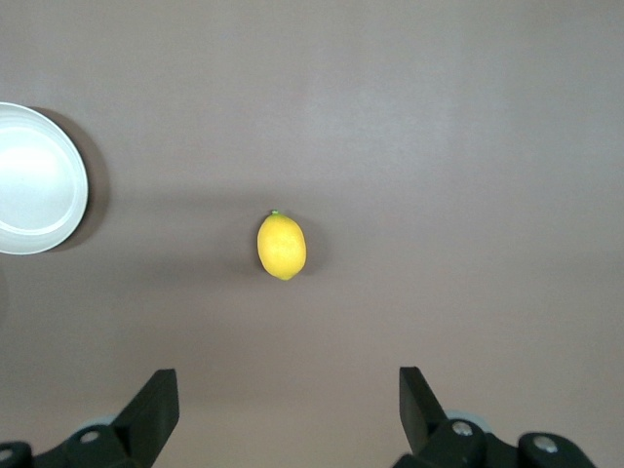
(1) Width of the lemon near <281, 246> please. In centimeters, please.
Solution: 7 centimeters
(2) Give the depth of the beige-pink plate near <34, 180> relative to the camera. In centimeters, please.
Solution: 50 centimeters
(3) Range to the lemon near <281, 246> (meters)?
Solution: 0.48 meters
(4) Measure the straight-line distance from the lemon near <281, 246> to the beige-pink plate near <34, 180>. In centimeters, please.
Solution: 34 centimeters
